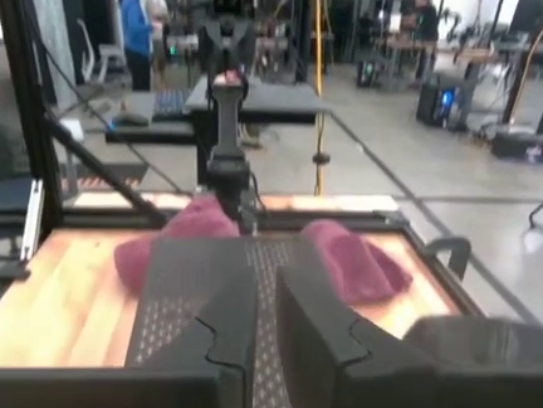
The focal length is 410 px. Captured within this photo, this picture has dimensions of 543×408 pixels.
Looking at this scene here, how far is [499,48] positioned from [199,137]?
167.50 inches

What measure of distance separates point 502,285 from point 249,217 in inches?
76.51

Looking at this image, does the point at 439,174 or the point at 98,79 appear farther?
the point at 98,79

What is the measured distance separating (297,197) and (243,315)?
92.3 cm

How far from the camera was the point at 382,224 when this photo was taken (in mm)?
876

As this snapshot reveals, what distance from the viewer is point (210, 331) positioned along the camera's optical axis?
0.067 meters

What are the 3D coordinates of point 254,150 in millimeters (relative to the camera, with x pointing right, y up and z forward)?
(-179, 520, 4007)

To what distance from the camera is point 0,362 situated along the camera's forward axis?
482mm

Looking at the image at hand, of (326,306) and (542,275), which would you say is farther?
(542,275)

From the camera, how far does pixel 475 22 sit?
518.8 cm

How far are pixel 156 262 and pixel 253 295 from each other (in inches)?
16.77

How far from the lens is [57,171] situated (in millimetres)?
754

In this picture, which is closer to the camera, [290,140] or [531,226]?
[531,226]

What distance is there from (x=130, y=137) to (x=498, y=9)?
5251 millimetres

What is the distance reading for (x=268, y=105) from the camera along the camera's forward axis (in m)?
1.314

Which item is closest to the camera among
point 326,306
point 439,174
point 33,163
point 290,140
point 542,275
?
point 326,306

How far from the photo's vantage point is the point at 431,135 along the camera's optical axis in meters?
4.765

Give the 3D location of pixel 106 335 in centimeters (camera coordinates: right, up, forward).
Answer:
(-23.1, -18.4, 54.3)

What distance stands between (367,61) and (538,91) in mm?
2126

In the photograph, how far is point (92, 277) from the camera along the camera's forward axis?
0.657 m

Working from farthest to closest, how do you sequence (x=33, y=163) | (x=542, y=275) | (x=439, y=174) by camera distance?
(x=439, y=174)
(x=542, y=275)
(x=33, y=163)

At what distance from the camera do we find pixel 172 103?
1.449 m

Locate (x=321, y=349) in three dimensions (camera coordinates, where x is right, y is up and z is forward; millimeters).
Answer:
(9, -26, 73)
